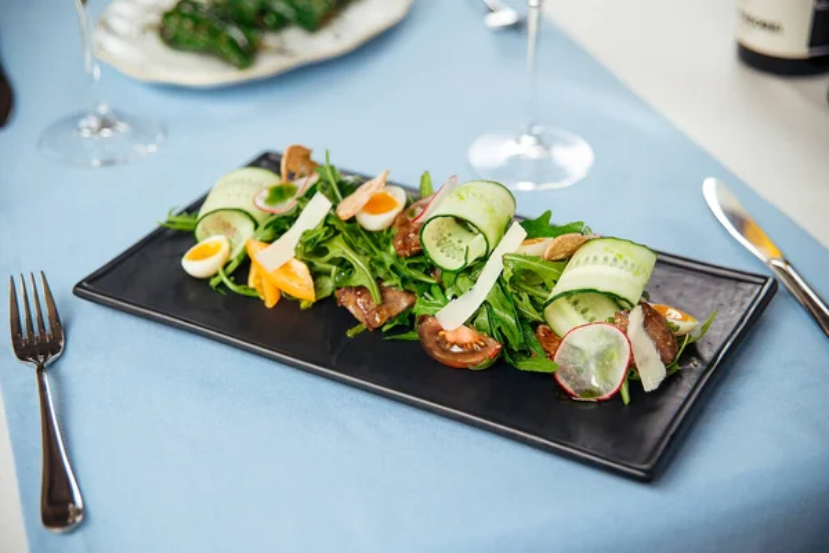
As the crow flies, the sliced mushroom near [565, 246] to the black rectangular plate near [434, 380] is 9 cm.
